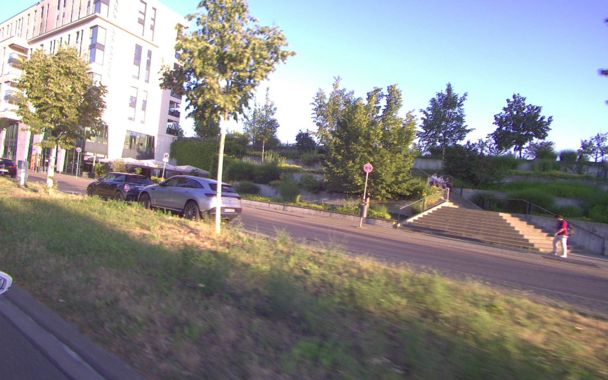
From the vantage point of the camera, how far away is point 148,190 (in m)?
12.5

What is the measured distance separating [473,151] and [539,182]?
491cm

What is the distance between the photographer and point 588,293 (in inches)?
292

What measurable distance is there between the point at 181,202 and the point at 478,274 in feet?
32.2

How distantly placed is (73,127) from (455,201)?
838 inches

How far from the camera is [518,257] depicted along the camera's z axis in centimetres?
1211

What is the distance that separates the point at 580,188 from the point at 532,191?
4.30 metres

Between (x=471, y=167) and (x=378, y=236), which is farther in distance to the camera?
(x=471, y=167)

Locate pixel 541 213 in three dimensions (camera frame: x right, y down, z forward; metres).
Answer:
(14.35, 0.86, 18.97)

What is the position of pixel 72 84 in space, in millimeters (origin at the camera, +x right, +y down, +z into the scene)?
(-10082, -4751, 13529)

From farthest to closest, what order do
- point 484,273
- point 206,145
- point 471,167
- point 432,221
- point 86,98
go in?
1. point 206,145
2. point 471,167
3. point 432,221
4. point 86,98
5. point 484,273

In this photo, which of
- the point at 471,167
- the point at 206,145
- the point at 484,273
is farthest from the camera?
the point at 206,145

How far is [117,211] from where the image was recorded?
10538 mm

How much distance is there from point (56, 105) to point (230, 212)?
829 centimetres

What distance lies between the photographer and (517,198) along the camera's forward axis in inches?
755

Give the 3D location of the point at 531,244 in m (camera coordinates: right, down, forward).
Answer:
(10.43, 2.03, 14.38)

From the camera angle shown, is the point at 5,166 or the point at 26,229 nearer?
the point at 26,229

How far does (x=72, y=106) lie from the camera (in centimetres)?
1321

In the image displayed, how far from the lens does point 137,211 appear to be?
11021 millimetres

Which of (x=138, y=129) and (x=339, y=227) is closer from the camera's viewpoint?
(x=339, y=227)

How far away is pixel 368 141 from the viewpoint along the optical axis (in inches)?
705

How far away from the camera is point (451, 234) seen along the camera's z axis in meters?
16.1

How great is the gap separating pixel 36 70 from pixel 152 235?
1033cm
